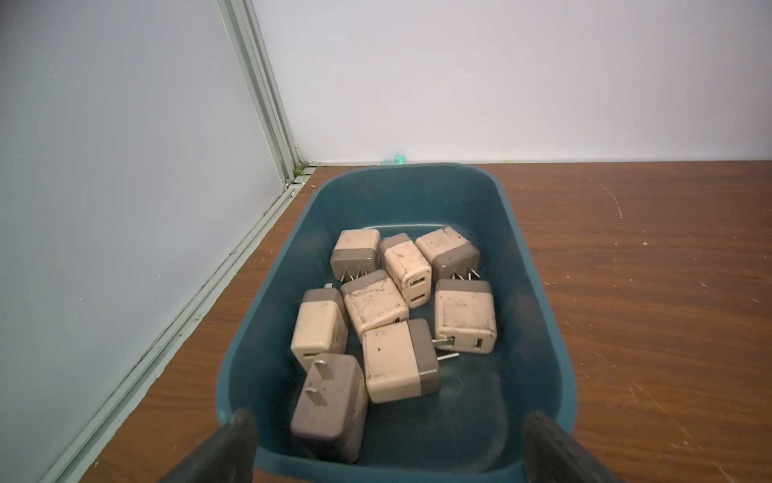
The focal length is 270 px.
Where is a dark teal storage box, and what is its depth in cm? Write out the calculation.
Position in the image: (446, 436)
Endpoints: (241, 323), (555, 323)
Span in pixels = 555 - 241 = 314 px
True span ≈ 16.2 cm
Depth = focal length · true span / span in pixels = 270 · 16.2 / 314 = 13.9 cm
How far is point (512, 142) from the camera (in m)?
0.431
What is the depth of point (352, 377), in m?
0.144
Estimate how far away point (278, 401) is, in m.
0.163
